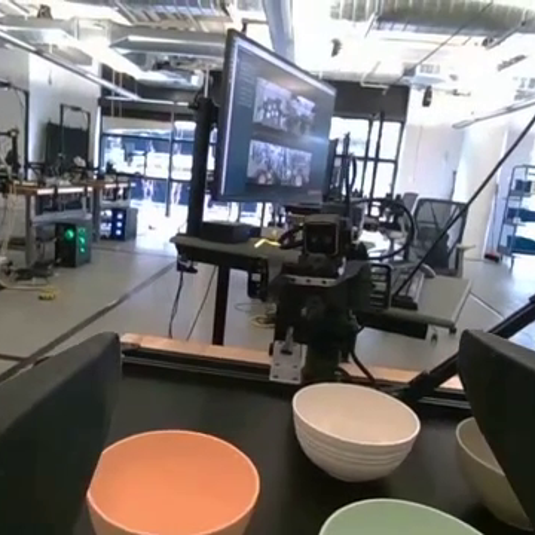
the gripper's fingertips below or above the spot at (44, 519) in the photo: Above.
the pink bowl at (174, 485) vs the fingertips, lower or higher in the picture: Lower.
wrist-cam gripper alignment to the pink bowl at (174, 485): 8.4 cm left; 30.0 cm down.
